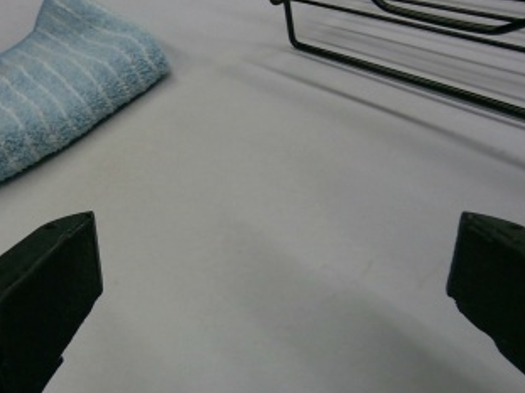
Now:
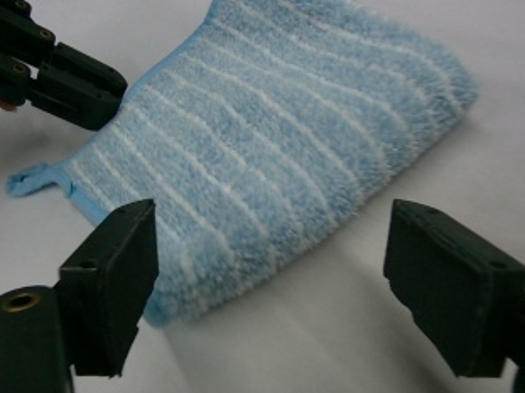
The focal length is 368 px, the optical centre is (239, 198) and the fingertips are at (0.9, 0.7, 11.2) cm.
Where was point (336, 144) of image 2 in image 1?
[76, 84]
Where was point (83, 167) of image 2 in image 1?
out of view
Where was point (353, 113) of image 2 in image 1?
[88, 69]
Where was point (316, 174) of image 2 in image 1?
[63, 101]
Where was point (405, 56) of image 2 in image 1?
[125, 39]
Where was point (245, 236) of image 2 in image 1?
[8, 128]
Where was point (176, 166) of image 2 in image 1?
out of view
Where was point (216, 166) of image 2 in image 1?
[9, 101]
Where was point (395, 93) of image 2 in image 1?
[113, 57]
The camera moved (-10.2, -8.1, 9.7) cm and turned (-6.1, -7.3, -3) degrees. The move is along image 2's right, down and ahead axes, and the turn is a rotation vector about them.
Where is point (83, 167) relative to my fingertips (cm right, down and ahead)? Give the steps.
Match in image 1: out of view, so can't triangulate
Depth by eye ≈ 19.3 cm
Right of the camera = (x - centre x) × depth / focal length = (83 - 239) × 19.3 / 368 = -8.2 cm
Down from the camera = (y - centre y) × depth / focal length = (167 - 198) × 19.3 / 368 = -1.6 cm
From the fingertips = (right, down, depth) - fingertips = (-8.2, -1.6, 19.3) - (0.9, 0.7, 11.2) = (-9.1, -2.3, 8.1) cm
Between the fingers? no
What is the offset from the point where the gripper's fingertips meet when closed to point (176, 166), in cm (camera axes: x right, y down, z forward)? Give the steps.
Match in image 1: out of view, so can't triangulate
Depth by eye ≈ 16.8 cm
Right of the camera = (x - centre x) × depth / focal length = (176 - 239) × 16.8 / 368 = -2.9 cm
Down from the camera = (y - centre y) × depth / focal length = (166 - 198) × 16.8 / 368 = -1.5 cm
From the fingertips = (right, down, depth) - fingertips = (-2.9, -1.5, 16.8) - (0.9, 0.7, 11.2) = (-3.8, -2.2, 5.6) cm
Between the fingers? no
